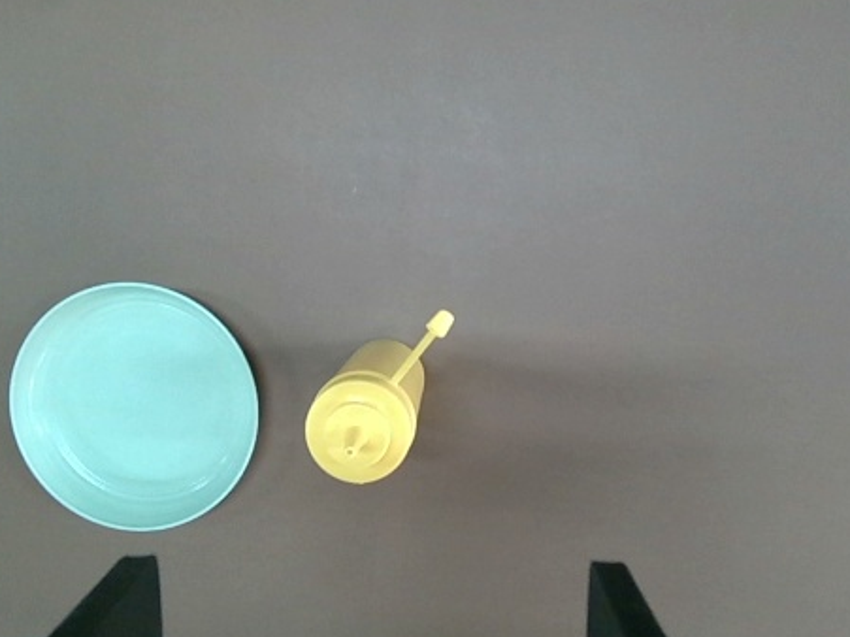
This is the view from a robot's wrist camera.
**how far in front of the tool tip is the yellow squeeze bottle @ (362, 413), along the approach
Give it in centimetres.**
24.6 cm.

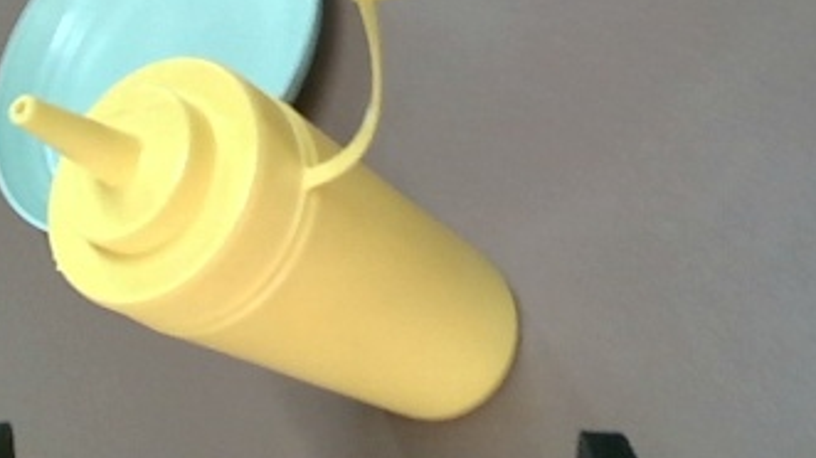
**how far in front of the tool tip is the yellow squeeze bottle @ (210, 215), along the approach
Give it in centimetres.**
4.4 cm.

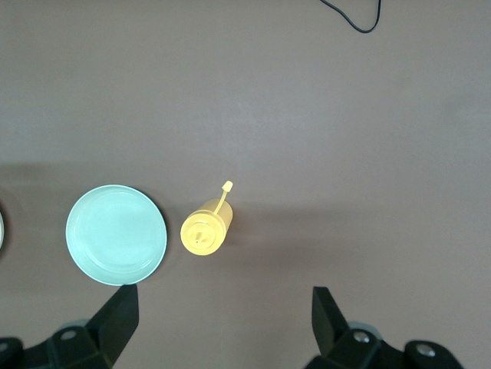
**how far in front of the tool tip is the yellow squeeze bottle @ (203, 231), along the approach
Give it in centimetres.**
24.8 cm.

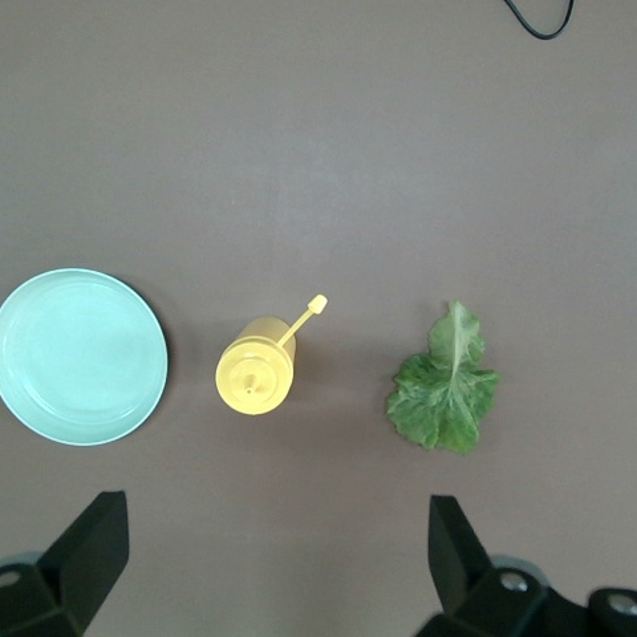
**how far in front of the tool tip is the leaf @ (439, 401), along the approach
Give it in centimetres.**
40.1 cm.

